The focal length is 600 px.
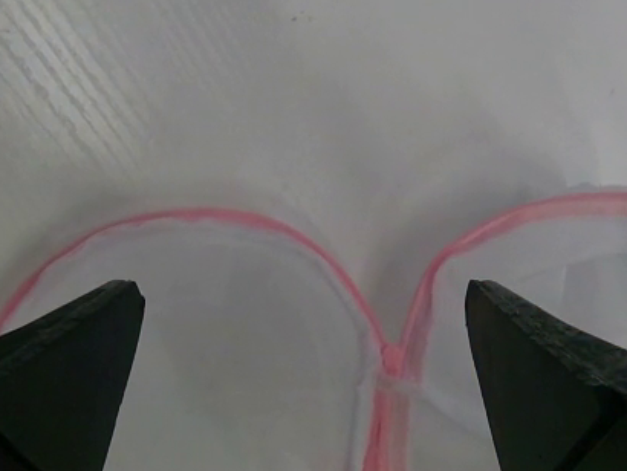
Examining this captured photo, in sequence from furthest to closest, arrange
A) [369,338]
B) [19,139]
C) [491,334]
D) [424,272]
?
[424,272]
[369,338]
[19,139]
[491,334]

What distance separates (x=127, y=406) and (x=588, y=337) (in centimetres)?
18.3

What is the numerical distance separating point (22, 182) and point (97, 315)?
0.358ft

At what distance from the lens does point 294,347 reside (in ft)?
0.840

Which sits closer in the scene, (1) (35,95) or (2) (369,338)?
(1) (35,95)

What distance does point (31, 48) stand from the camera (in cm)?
20.6

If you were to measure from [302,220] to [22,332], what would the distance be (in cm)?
16.3

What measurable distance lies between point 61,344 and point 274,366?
0.153 metres

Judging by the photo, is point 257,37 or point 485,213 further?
point 485,213

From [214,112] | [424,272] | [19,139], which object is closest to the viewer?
[19,139]

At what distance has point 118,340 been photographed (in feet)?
0.452

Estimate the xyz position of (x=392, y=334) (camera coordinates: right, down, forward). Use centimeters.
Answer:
(3.8, 4.8, 29.1)

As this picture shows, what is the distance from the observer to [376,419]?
0.904ft

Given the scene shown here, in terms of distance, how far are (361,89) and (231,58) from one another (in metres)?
0.062

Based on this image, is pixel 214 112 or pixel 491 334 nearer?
pixel 491 334

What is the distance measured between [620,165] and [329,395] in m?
0.231

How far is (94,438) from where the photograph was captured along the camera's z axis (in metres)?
0.124

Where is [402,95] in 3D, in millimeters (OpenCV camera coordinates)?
(42, -65, 278)

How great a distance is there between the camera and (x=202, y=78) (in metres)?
0.234

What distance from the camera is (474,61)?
29.5 centimetres

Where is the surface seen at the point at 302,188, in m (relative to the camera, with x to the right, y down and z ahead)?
(-0.005, -0.020, 0.261)

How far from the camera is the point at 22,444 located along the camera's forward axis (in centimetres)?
9.5

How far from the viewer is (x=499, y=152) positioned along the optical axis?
12.22 inches
